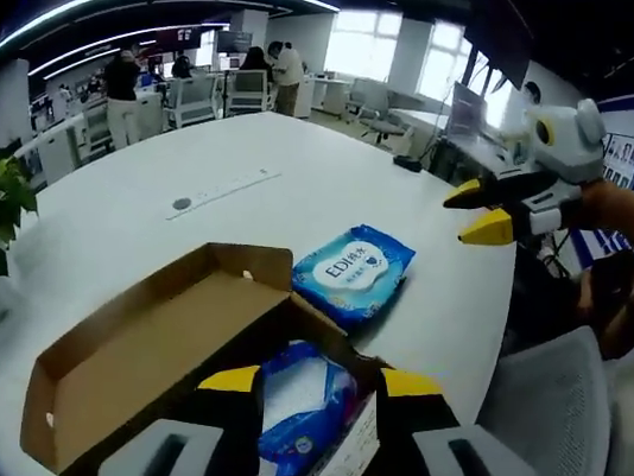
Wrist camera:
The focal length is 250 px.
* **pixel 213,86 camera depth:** 2.060m.
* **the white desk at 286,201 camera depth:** 0.491m.
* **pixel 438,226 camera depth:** 0.509m.
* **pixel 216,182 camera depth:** 0.522m.
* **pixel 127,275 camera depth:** 0.295m.
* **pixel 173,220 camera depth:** 0.405m.
